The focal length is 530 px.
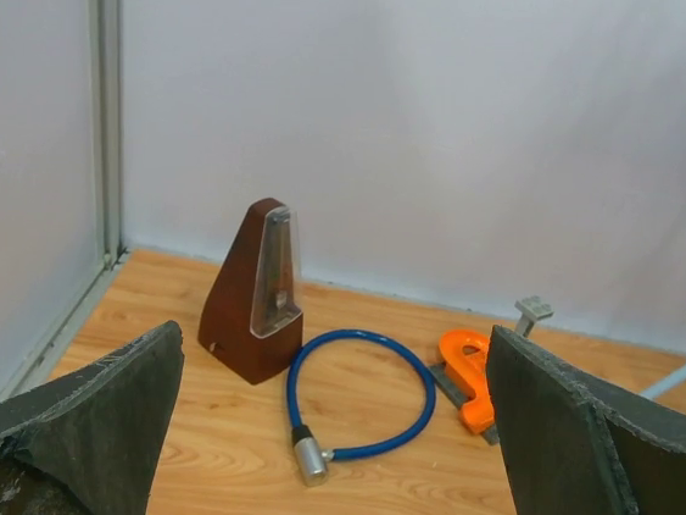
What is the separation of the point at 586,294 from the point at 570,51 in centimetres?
37.4

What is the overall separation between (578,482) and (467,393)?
1.904 feet

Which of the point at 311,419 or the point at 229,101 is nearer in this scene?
the point at 311,419

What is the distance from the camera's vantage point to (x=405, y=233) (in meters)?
0.79

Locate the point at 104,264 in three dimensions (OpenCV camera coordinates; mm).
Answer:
(-345, 10, 756)

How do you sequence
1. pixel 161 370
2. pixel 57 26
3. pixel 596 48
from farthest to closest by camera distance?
pixel 596 48, pixel 57 26, pixel 161 370

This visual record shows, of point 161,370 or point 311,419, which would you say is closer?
point 161,370

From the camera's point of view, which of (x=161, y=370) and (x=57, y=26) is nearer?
(x=161, y=370)

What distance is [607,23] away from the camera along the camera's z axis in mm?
639

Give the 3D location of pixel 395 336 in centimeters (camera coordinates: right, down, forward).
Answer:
(7.3, 11.1, 73.6)

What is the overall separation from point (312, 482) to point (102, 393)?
0.45m

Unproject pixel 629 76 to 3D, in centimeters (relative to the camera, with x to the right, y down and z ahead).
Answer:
(36.0, -22.7, 66.8)

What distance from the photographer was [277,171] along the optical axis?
744 mm

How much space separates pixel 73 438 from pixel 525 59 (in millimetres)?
695

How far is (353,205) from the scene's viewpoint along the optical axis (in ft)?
2.52

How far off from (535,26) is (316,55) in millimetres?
268

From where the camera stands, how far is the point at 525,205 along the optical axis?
760 mm

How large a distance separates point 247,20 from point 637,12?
0.47 metres

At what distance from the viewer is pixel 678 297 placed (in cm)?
83.3

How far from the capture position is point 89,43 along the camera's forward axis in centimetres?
62.9

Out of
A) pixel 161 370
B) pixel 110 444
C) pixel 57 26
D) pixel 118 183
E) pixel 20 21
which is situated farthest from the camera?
pixel 118 183

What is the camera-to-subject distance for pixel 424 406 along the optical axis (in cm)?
62.9

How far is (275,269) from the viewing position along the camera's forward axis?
1.872 ft
